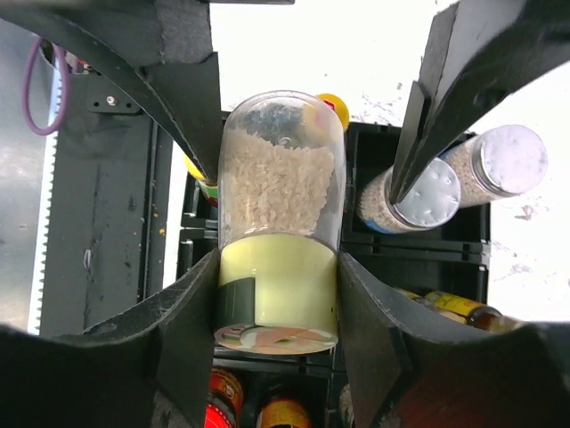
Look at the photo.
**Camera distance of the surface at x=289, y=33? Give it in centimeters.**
44.5 cm

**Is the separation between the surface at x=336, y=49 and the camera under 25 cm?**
Nope

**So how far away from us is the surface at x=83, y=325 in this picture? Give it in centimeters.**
40.7 cm

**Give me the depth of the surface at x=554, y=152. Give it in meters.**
0.431 m

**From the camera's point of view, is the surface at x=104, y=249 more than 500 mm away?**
Nope

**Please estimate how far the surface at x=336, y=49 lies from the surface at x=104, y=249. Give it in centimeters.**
38.0 cm

